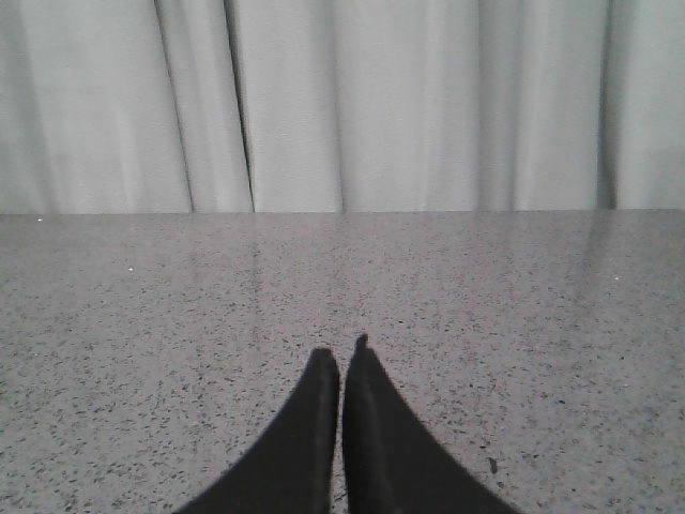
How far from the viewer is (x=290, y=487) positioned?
2.56 inches

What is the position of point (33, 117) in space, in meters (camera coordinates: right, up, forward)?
(-0.362, 0.139, 0.624)

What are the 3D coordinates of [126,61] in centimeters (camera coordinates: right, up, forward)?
(-23.9, 19.2, 58.9)

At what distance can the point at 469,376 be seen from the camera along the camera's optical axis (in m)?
0.302

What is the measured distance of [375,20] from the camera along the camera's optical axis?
0.587 metres

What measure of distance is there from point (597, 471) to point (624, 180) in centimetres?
46.6

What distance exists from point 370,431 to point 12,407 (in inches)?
11.24

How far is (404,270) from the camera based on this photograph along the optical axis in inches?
17.85

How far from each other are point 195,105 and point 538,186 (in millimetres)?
406

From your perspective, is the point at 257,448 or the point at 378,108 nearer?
the point at 257,448

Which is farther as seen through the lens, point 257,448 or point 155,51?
point 155,51

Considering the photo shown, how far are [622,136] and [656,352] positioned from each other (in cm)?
35.5

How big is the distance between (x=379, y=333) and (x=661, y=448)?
0.544ft

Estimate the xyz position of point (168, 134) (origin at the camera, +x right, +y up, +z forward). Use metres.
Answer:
(-0.203, 0.118, 0.615)

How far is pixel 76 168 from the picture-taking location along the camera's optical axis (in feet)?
2.100

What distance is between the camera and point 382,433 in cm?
7.9

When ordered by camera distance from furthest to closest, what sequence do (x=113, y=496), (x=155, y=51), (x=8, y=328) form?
(x=155, y=51) → (x=8, y=328) → (x=113, y=496)

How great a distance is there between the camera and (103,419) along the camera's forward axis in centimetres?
27.7

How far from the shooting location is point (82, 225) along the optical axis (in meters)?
0.611

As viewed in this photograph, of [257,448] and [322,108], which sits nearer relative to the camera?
[257,448]

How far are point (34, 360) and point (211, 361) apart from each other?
113 mm

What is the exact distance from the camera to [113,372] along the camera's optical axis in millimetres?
319

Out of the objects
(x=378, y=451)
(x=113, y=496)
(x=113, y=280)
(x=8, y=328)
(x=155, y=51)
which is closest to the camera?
(x=378, y=451)
